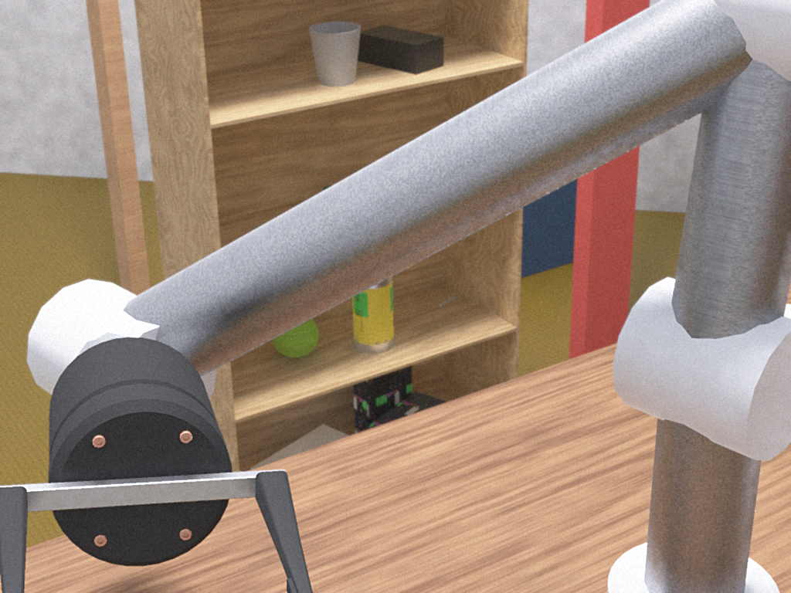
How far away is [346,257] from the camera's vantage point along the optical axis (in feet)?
1.935

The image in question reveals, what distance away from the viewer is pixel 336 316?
2.035m

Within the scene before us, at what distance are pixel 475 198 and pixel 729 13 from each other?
13.5 centimetres

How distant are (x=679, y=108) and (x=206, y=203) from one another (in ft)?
3.732

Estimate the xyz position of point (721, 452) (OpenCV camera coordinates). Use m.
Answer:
(0.155, 0.074, 0.598)

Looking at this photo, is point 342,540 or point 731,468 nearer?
point 731,468

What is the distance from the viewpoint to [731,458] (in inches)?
23.60

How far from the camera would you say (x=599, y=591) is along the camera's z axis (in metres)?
0.714

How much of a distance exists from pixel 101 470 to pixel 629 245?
7.216 ft

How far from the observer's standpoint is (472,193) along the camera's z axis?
1.871 ft

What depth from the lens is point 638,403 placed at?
61.4 centimetres

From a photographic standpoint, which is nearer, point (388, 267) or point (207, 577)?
point (388, 267)

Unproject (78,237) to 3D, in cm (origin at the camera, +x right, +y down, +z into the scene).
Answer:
(-87.9, -16.4, 348.4)

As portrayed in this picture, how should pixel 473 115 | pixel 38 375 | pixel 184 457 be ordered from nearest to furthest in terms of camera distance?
pixel 184 457
pixel 473 115
pixel 38 375

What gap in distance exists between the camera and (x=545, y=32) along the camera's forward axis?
3437 millimetres

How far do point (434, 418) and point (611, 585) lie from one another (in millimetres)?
246

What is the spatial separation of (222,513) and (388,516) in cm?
27.4

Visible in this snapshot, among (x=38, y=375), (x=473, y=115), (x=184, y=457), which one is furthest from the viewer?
(x=38, y=375)

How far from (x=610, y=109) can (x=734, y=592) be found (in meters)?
0.262

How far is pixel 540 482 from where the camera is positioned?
2.668 feet

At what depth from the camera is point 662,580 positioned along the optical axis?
64.4cm

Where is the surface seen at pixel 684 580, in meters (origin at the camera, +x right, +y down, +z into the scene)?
(0.146, 0.143, 0.634)
